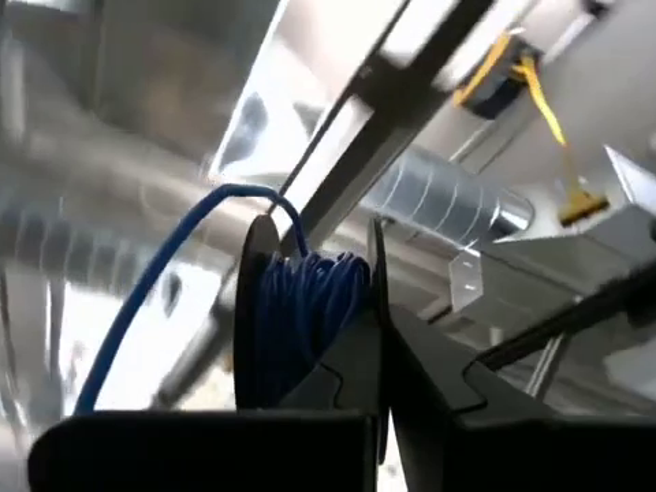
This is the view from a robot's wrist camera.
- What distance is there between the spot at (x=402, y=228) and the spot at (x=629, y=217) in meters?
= 1.13
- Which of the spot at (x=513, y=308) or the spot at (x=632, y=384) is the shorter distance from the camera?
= spot at (x=513, y=308)
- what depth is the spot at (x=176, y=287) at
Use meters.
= 2.45
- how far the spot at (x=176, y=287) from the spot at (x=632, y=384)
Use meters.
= 3.26
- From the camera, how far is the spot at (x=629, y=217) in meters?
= 1.57
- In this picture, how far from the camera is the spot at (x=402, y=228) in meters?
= 2.48
